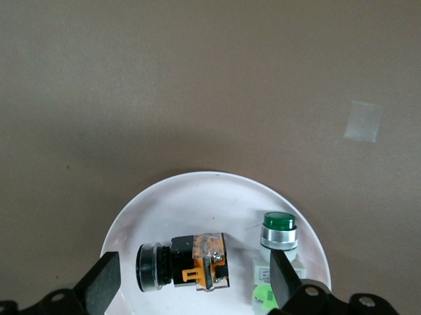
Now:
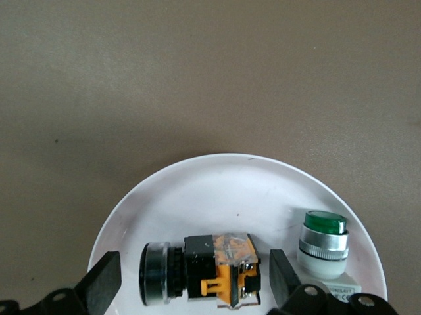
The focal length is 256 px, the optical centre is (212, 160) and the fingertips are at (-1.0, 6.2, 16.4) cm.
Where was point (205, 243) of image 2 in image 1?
[186, 242]
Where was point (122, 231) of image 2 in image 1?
[123, 236]
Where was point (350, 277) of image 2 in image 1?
[298, 263]
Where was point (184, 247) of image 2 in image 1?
[171, 246]
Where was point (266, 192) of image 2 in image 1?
[234, 199]
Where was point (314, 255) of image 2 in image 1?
[271, 248]
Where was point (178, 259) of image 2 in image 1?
[165, 255]
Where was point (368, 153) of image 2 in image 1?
[313, 163]
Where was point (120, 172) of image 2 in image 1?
[123, 184]
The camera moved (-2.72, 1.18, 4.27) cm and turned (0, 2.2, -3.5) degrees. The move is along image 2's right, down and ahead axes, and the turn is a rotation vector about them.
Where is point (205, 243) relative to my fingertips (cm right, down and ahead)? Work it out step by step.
Match in image 1: (186, 242)
Lens distortion: small
Without the rotation = (186, 242) rotated by (0, -2.2, 3.5) degrees = (171, 240)
Disparity in x = 171 - 205 = -34 px
Pixels from centre = 171 - 212 = -41 px
Depth = (focal length * move right - pixels from centre * move ahead) / disparity = (256 * (-2.72) - (-41) * 4.27) / (-34) = (-696.32 - (-175.07)) / (-34) = -521.25 / (-34) = 15.3 cm
Right of the camera = (x - centre x) * depth / focal length = (205 - 212) * 15.3 / 256 = -0.4 cm
Down from the camera = (y - centre y) * depth / focal length = (243 - 160) * 15.3 / 256 = 5.0 cm
Offset = (right, down, depth) - fingertips = (-0.4, 5.0, 15.3) - (-1.0, 6.2, 16.4) = (0.6, -1.2, -1.1) cm
Between the fingers? maybe
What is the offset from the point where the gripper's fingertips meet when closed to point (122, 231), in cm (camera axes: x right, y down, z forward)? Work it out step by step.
Match in image 1: (123, 236)
Lens distortion: small
Without the rotation = (123, 236) rotated by (0, -2.2, 3.5) degrees = (107, 231)
Disparity in x = 107 - 122 = -15 px
Pixels from centre = 107 - 212 = -105 px
Depth = (focal length * move right - pixels from centre * move ahead) / disparity = (256 * (-2.72) - (-105) * 4.27) / (-15) = (-696.32 - (-448.35)) / (-15) = -247.97 / (-15) = 16.5 cm
Right of the camera ≈ -5.9 cm
Down from the camera ≈ 4.7 cm
Offset = (right, down, depth) - fingertips = (-5.9, 4.7, 16.5) - (-1.0, 6.2, 16.4) = (-4.9, -1.5, 0.1) cm
Between the fingers? maybe
